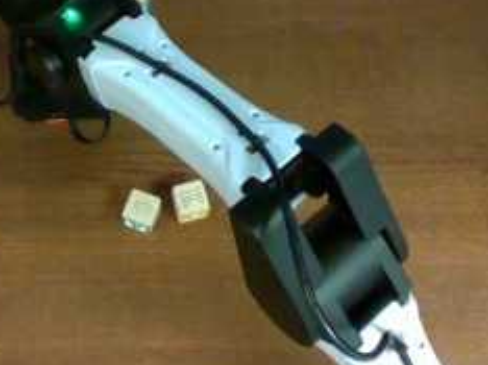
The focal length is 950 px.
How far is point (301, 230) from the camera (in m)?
0.570
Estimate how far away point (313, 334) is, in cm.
59.4
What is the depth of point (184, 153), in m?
0.649
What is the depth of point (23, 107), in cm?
86.3
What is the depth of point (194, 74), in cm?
64.3
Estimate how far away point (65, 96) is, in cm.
82.0
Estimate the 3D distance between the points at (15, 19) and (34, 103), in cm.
11.1
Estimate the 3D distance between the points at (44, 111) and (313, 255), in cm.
35.7
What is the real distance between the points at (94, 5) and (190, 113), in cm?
12.9
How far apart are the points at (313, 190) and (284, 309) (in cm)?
7.9
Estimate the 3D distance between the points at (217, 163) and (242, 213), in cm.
4.8
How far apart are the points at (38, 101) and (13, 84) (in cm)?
2.7
